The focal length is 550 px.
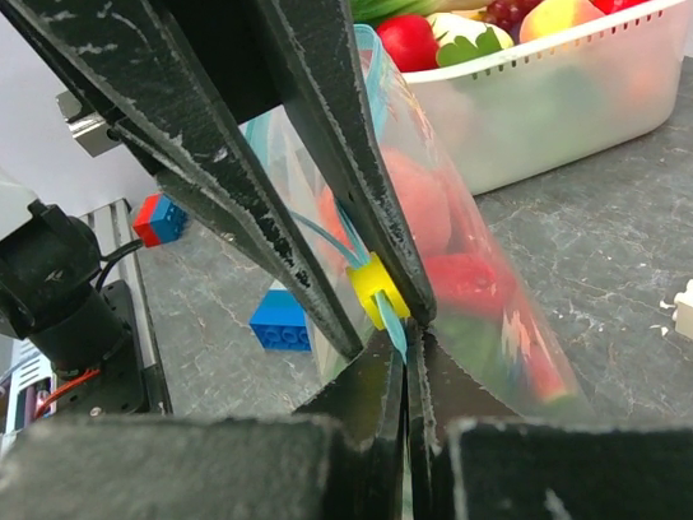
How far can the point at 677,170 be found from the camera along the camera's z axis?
0.49m

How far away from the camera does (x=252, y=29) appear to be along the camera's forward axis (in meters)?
0.13

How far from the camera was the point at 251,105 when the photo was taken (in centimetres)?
14.6

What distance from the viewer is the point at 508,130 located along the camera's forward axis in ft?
1.60

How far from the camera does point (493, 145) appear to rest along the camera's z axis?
1.634 ft

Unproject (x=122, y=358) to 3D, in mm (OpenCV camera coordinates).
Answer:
(-191, 86, 503)

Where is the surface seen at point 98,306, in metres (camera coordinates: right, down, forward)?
(-0.208, 0.040, 0.496)

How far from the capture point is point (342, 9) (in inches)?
4.10

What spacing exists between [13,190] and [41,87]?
0.33 meters

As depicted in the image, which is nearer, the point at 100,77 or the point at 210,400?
the point at 100,77

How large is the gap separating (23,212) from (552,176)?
0.46 meters

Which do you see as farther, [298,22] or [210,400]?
[210,400]

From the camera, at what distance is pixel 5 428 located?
493 mm

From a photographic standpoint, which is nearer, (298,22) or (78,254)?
(298,22)

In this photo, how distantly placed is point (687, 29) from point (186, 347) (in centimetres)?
53.8

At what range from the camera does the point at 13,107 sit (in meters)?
0.69

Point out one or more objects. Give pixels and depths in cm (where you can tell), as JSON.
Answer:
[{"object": "zip-top bag", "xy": [512, 319]}, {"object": "white tub", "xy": [589, 89], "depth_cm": 47.5}]

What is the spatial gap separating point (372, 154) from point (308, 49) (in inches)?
0.90
